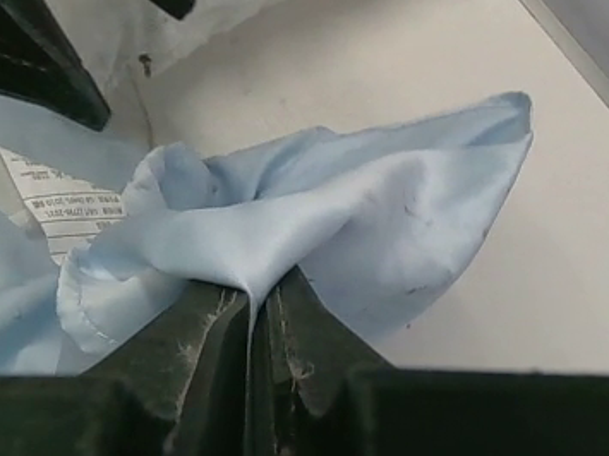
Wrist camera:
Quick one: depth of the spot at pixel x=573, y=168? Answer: 0.570 m
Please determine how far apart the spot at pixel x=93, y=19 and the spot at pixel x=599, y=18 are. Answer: 0.433 m
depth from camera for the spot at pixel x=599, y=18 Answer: 0.587 m
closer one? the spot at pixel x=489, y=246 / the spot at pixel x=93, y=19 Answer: the spot at pixel x=93, y=19
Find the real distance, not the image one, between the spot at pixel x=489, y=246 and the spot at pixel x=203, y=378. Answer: 0.483 m
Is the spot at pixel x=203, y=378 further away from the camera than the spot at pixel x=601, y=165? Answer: no
